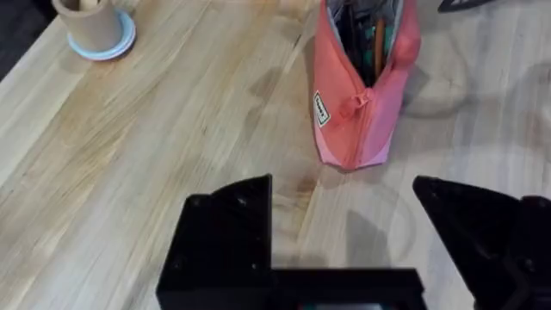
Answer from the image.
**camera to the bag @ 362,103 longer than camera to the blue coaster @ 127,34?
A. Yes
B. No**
B. No

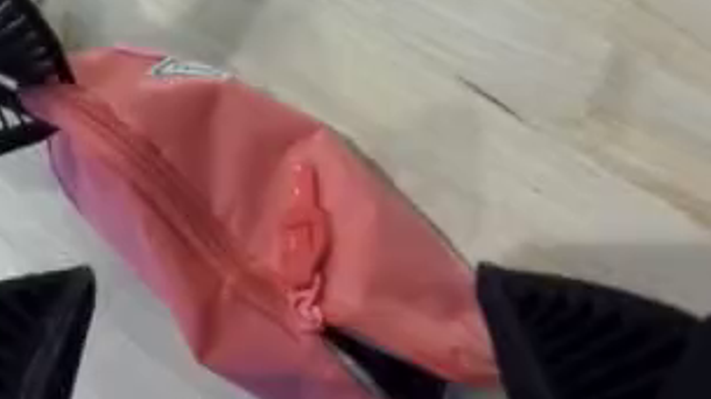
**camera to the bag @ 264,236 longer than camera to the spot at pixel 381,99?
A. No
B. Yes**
A. No

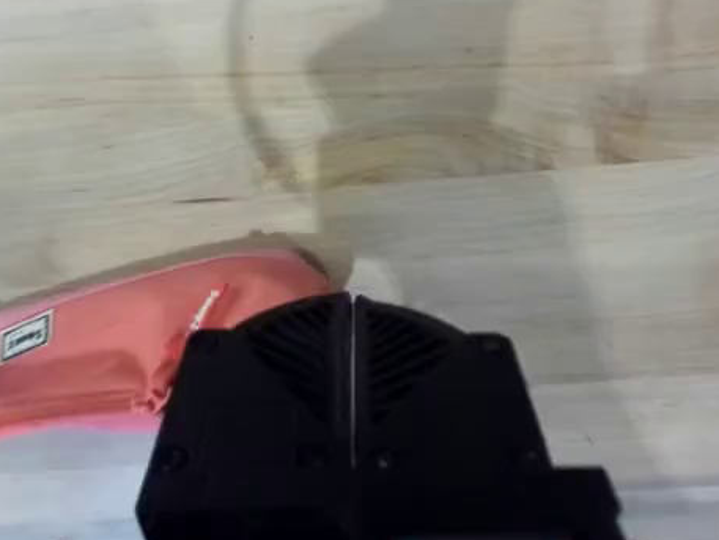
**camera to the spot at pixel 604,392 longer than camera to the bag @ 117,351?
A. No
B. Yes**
B. Yes

